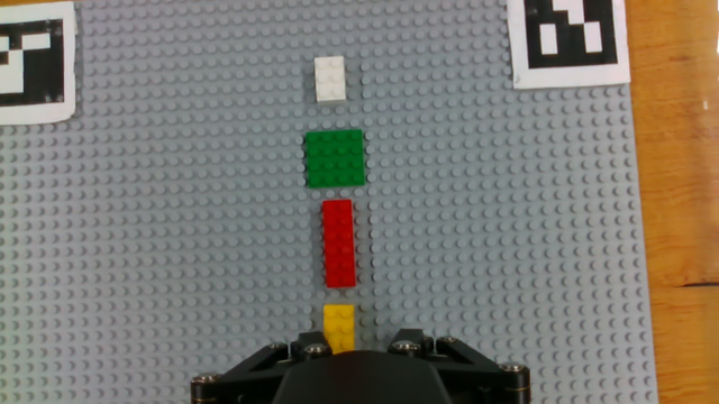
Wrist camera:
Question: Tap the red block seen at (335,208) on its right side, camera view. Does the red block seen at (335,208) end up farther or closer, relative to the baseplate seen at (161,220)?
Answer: closer

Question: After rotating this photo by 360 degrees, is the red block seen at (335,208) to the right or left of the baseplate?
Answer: right

